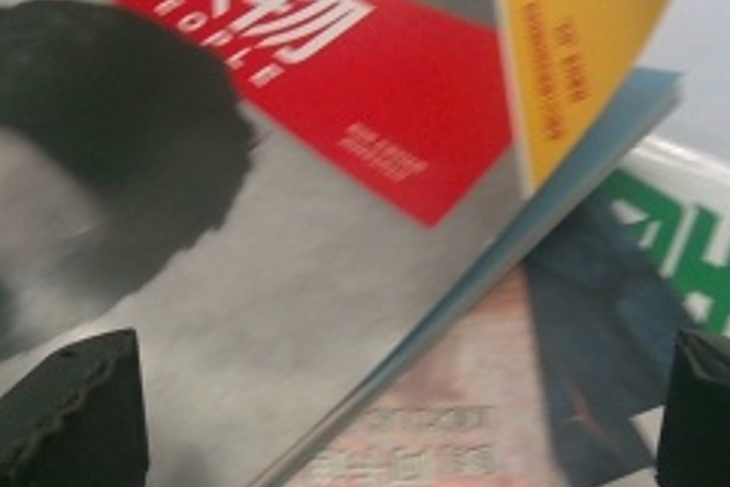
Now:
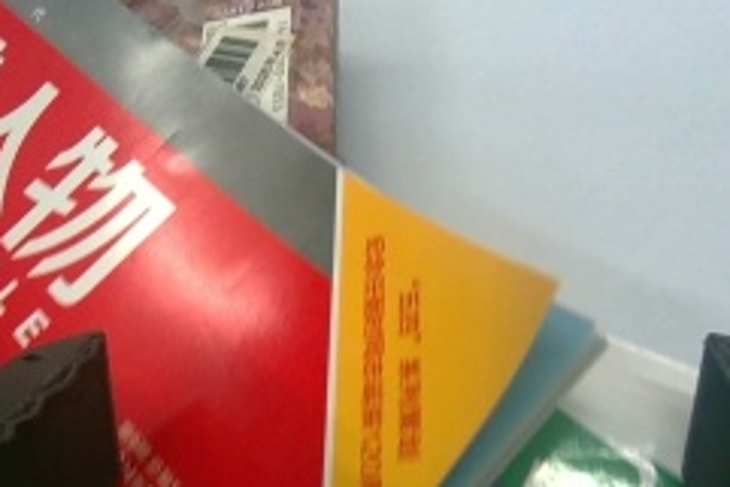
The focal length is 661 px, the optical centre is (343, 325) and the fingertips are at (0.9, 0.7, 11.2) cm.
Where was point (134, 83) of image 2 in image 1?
out of view
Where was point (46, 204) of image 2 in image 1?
[267, 6]
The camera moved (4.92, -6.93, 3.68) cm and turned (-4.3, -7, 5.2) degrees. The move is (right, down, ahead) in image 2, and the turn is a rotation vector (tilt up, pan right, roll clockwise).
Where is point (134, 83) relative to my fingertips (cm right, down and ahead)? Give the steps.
In image 1: out of view, so can't triangulate
Depth by eye ~ 12.8 cm
Right of the camera = (x - centre x) * depth / focal length = (134 - 343) * 12.8 / 661 = -4.0 cm
Down from the camera = (y - centre y) * depth / focal length = (83 - 325) * 12.8 / 661 = -4.7 cm
Offset = (right, down, depth) - fingertips = (-4.0, -4.7, 12.8) - (0.9, 0.7, 11.2) = (-4.9, -5.4, 1.6) cm
Between the fingers? no
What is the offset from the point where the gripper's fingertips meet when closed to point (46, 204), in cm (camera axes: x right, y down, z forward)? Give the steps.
In image 1: (267, 6)
Lens distortion: small
With the camera's turn undone = (267, 6) rotated by (4.3, 7, -5.2) degrees = (315, -49)
Disparity in x = 315 - 46 = 269 px
Pixels from centre = 315 - 343 = -28 px
Depth = (focal length * move right - pixels from centre * move ahead) / disparity = (661 * 4.92 - (-28) * 3.68) / 269 = (3252.12 - (-103.04)) / 269 = 3355.16 / 269 = 12.5 cm
Right of the camera = (x - centre x) * depth / focal length = (46 - 343) * 12.5 / 661 = -5.6 cm
Down from the camera = (y - centre y) * depth / focal length = (204 - 325) * 12.5 / 661 = -2.3 cm
Offset = (right, down, depth) - fingertips = (-5.6, -2.3, 12.5) - (0.9, 0.7, 11.2) = (-6.5, -3.0, 1.3) cm
Between the fingers? no
